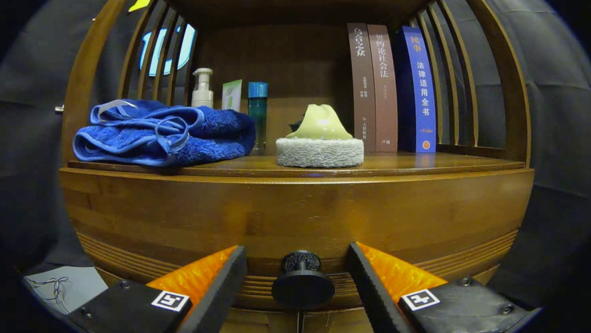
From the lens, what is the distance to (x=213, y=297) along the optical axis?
0.246 ft

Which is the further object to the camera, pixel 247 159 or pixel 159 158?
pixel 247 159

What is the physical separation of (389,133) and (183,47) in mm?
495

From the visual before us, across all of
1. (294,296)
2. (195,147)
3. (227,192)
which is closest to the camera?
(294,296)

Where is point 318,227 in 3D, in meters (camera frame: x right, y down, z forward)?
(0.015, 0.045, 0.134)

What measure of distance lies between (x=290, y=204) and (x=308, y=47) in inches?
18.94

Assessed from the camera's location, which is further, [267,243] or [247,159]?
[247,159]

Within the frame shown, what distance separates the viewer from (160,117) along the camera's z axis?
176 mm

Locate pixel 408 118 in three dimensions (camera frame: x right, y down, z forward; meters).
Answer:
(0.194, -0.094, 0.330)

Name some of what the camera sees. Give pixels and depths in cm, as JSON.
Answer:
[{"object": "drawer knob", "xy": [303, 281], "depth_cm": 10.4}]

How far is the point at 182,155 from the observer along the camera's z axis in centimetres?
14.3

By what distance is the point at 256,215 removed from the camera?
0.434ft

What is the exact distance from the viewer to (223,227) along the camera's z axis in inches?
5.24

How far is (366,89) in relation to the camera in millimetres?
318

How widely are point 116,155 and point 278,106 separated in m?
0.382

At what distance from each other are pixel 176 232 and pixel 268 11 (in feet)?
1.722

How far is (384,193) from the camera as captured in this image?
0.132 metres

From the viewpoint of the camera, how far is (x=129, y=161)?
143 millimetres
